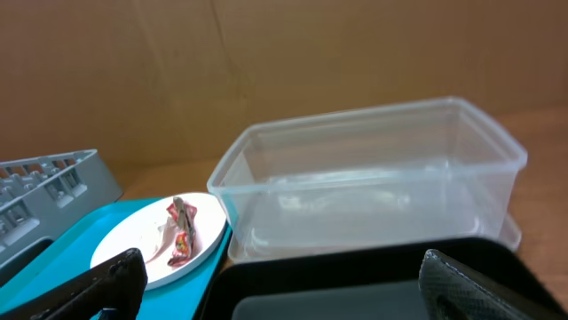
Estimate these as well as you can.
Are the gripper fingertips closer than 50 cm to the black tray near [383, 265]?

yep

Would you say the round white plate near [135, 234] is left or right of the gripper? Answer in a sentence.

The round white plate near [135, 234] is positioned to the gripper's left.

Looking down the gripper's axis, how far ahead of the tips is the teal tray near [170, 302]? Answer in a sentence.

The remaining forward travel before the fingers are even with the teal tray near [170, 302] is 15.1 cm.

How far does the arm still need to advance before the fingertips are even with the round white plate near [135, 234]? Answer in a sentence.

Looking down the gripper's axis, the fingertips are behind the round white plate near [135, 234] by 27.4 cm.

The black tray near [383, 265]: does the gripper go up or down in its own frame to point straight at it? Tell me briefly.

Shift down.

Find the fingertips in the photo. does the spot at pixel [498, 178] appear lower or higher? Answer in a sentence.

The spot at pixel [498, 178] is higher in the photo.

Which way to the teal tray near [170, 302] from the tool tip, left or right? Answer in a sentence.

To center on the teal tray near [170, 302], the arm must translate left.

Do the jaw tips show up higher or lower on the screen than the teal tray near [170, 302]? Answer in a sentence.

In the photo, the jaw tips appear higher than the teal tray near [170, 302].

